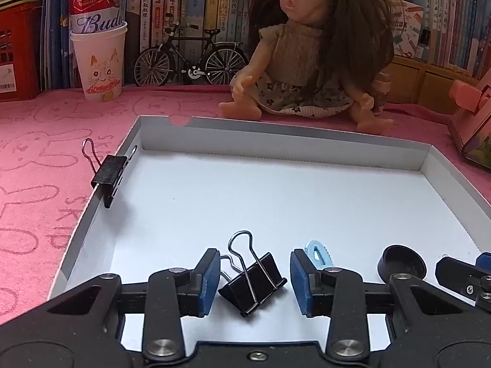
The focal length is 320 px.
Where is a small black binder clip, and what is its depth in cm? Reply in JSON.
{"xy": [258, 280], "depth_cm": 16.2}
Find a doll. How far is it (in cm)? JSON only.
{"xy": [319, 15], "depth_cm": 33.3}
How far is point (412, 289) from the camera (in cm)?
8.7
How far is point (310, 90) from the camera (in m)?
0.39
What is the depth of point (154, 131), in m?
0.27
